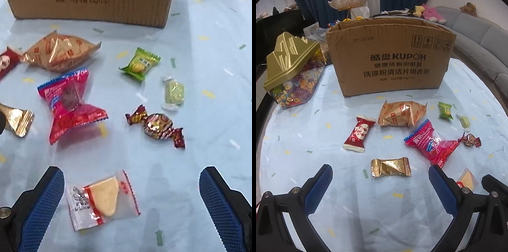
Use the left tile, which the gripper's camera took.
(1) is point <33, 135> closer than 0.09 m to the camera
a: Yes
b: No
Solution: b: No
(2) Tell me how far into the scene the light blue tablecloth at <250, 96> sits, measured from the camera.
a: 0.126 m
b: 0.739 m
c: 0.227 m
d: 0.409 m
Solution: c: 0.227 m
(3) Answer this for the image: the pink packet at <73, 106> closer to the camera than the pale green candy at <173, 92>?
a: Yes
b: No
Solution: a: Yes
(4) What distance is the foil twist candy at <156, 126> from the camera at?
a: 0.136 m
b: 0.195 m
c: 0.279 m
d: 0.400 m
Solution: b: 0.195 m
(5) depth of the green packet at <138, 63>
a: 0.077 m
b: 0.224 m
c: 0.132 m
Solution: b: 0.224 m
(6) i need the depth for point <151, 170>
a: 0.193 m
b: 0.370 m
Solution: a: 0.193 m
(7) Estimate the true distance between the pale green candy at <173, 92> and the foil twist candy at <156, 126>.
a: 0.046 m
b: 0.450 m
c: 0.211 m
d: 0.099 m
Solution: a: 0.046 m
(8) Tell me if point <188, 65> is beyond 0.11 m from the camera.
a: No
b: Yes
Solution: b: Yes
